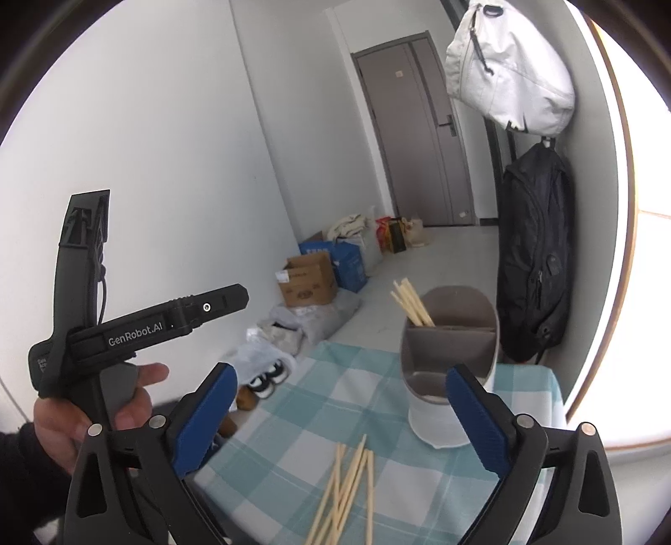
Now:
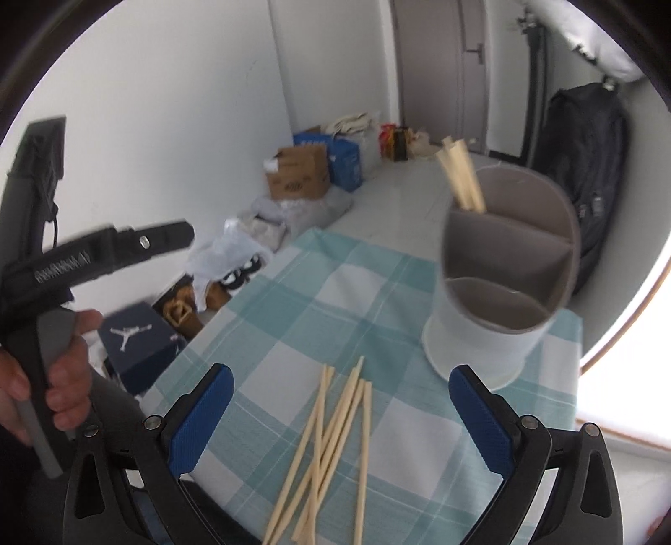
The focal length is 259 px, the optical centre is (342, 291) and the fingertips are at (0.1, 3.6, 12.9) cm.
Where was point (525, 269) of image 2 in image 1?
[466, 356]
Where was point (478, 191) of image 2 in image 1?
[423, 311]
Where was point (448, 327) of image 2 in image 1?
[418, 409]
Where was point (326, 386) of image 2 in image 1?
[340, 457]
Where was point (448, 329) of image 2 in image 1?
[418, 410]
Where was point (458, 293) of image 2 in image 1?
[413, 386]
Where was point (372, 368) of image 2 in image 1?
[373, 441]
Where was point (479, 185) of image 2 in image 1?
[423, 307]
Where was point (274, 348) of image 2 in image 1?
[301, 435]
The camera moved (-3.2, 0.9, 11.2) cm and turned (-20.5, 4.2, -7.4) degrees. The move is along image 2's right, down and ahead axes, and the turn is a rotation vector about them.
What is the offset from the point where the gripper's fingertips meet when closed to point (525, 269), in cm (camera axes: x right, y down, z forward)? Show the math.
Same point in image 1: (466, 356)
Lens distortion: too large to triangulate
Depth by eye ≈ 17.2 cm
Right of the camera ≈ 14.8 cm
Down from the camera ≈ -1.8 cm
Offset = (right, down, depth) − fingertips = (14.8, -1.8, 17.2) − (0.1, 3.6, 12.9) = (14.7, -5.4, 4.3) cm
Between the fingers? no
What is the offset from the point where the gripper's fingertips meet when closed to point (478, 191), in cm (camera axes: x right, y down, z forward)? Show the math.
Same point in image 1: (423, 311)
Lens distortion: too large to triangulate
Depth by eye ≈ 17.6 cm
Right of the camera ≈ 10.9 cm
Down from the camera ≈ -8.0 cm
Offset = (right, down, depth) − fingertips = (10.9, -8.0, 17.6) − (0.1, 3.6, 12.9) = (10.8, -11.6, 4.7) cm
Between the fingers? no
